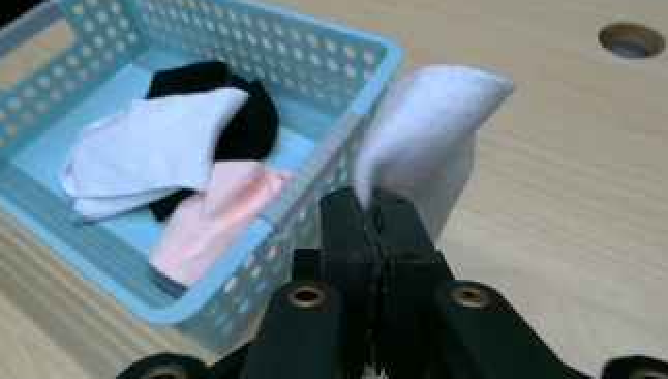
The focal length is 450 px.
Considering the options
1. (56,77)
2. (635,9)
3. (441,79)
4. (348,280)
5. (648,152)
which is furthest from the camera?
(635,9)

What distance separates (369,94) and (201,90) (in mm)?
175

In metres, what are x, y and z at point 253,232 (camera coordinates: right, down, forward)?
(-0.037, 0.020, 0.208)

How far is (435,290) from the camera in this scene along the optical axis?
73 millimetres

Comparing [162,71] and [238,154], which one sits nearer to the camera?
[238,154]

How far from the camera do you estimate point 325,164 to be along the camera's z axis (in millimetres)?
230

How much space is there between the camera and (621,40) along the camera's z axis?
40.0 cm

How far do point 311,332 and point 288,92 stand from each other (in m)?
0.32

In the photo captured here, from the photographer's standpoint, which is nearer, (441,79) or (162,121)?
(441,79)

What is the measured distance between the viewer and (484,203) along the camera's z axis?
302mm

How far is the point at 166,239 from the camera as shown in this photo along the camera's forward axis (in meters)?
0.29

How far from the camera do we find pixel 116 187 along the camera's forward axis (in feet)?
1.03

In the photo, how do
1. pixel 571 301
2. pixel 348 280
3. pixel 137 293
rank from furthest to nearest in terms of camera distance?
1. pixel 137 293
2. pixel 571 301
3. pixel 348 280

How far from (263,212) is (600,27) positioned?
356 mm

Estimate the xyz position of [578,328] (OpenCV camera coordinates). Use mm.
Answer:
(135, 77, 249)

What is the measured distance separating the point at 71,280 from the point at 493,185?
0.965ft

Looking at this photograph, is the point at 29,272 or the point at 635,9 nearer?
the point at 29,272

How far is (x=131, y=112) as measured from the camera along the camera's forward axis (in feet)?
1.09

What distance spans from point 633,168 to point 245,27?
0.960 feet

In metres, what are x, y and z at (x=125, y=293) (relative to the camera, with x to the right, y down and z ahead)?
(-0.092, 0.046, 0.195)

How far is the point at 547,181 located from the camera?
1.011 ft

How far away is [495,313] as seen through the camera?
2.63 inches

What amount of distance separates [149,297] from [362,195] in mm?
220
